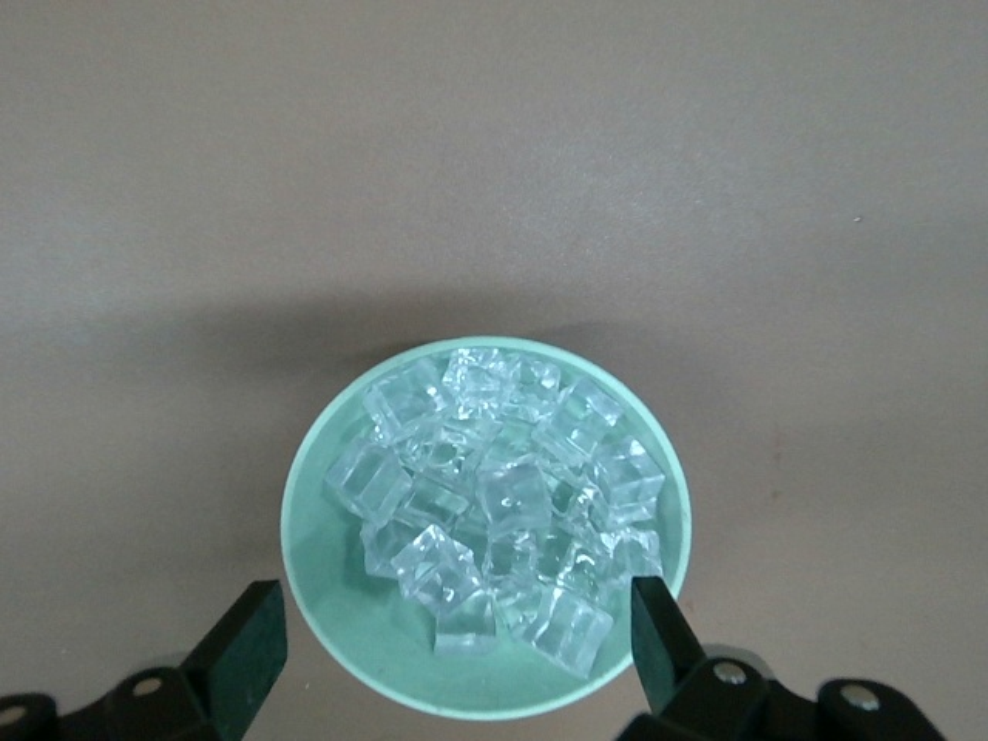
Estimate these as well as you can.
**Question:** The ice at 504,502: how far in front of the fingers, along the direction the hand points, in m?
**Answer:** 0.046

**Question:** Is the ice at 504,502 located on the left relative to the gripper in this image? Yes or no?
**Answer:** No.

